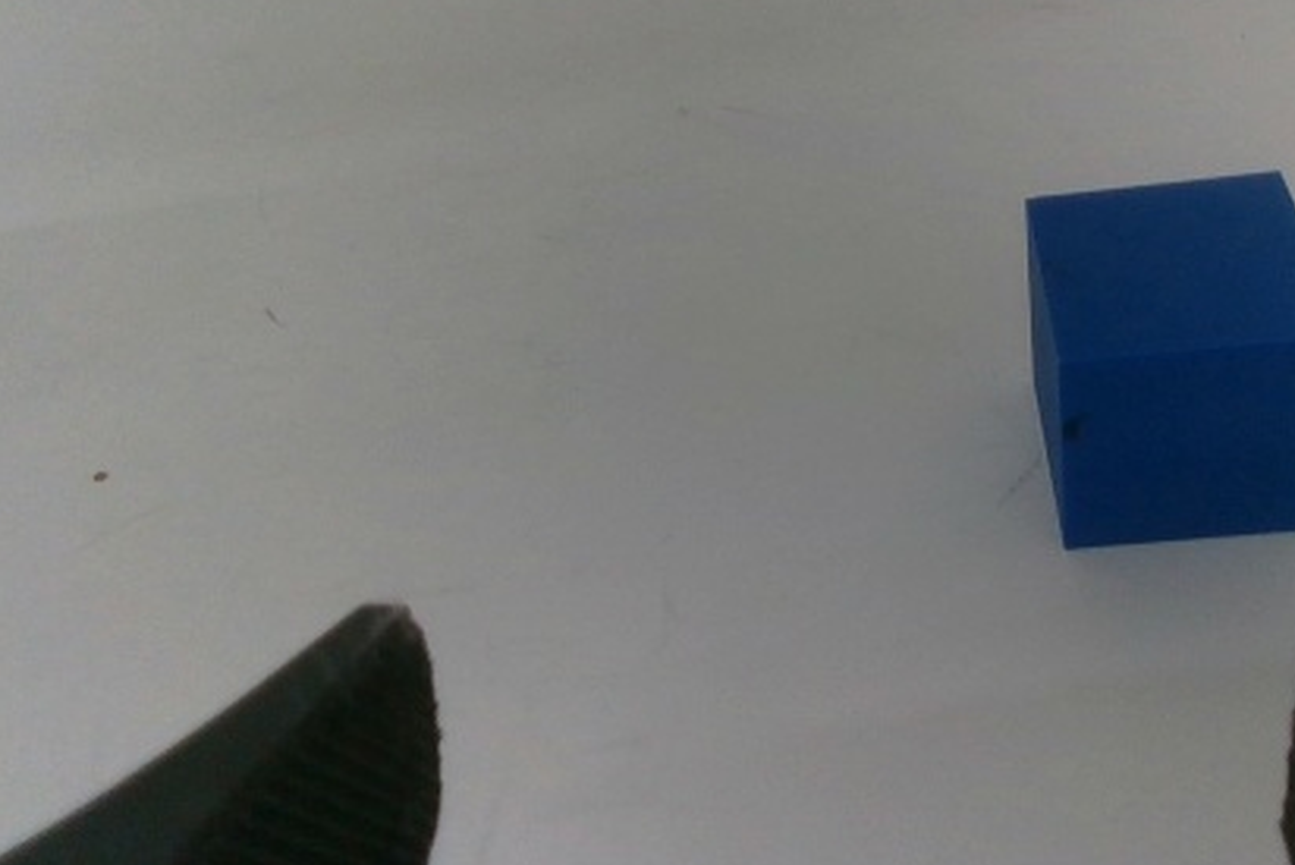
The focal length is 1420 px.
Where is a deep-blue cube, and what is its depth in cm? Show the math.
Pixel: (1186, 312)
Endpoints: (1178, 183), (1207, 537)
Span in the image = sqrt((1207 - 1178)^2 + (537 - 183)^2) = 355 px
Physical span ≈ 7.0 cm
Depth = focal length * physical span / span in the image = 1420 * 7.0 / 355 = 28.0 cm
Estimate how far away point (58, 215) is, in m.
0.435
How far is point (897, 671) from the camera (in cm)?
26.7
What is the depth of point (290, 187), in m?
0.430
